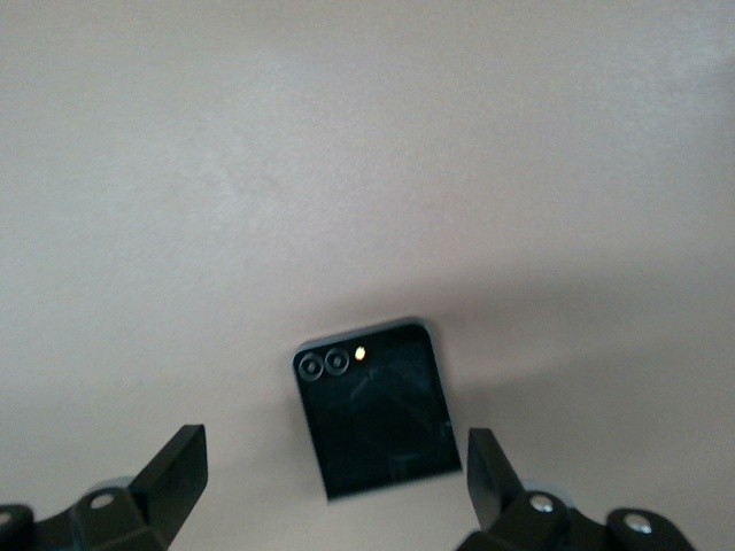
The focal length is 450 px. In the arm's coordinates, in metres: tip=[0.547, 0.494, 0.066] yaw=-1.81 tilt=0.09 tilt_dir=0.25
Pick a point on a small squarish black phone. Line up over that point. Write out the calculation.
Small squarish black phone: at (377, 408)
Going straight down, the gripper lands at: (354, 386)
Offset right in the image ≈ 0.012 m
Offset up in the image ≈ -0.011 m
Image right, in the arm's axes = (cos(yaw), sin(yaw)) = (cos(-1.81), sin(-1.81)) = (-0.237, -0.972)
Image up, in the arm's axes = (-sin(yaw), cos(yaw)) = (0.972, -0.237)
Move = offset right × image right + offset up × image up = 0.012 × (-0.237, -0.972) + (-0.011) × (0.972, -0.237) = (-0.014, -0.009) m
New position = tip + move = (0.547, 0.494) + (-0.014, -0.009) = (0.533, 0.485) m
Length of the move = √((-0.014)² + (-0.009)²) = 0.017 m
Lined up before the move (within 0.02 m)? 0.017 < 0.02, so yes
